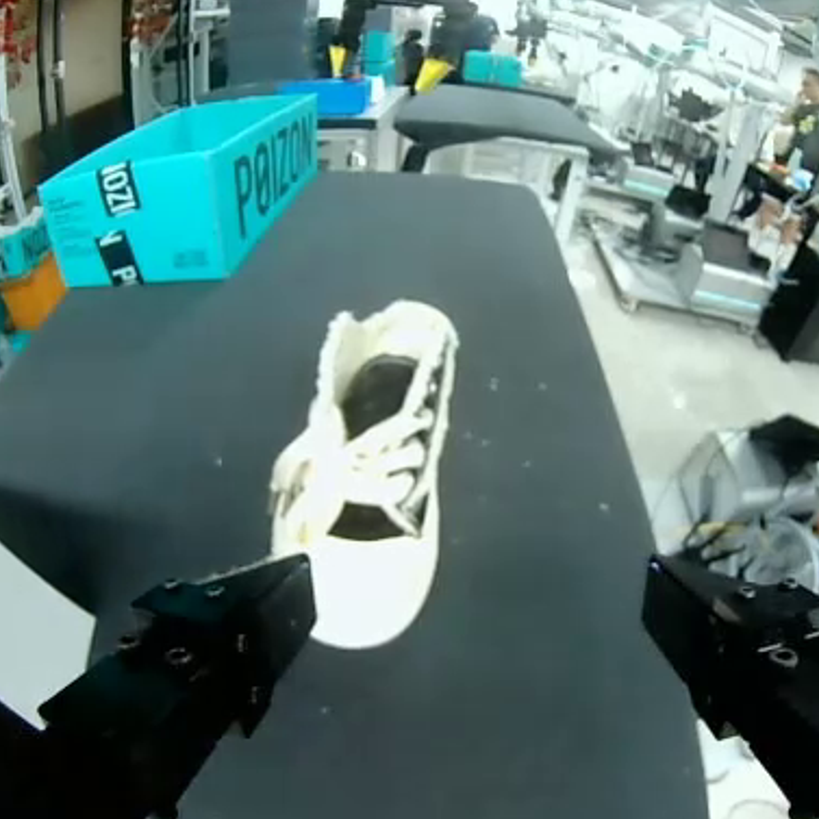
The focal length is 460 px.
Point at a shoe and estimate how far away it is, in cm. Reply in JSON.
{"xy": [357, 505], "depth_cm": 23.0}
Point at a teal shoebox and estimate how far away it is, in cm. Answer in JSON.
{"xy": [177, 196], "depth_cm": 37.2}
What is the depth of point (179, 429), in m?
0.309
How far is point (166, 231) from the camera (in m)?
0.394
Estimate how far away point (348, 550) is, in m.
0.216
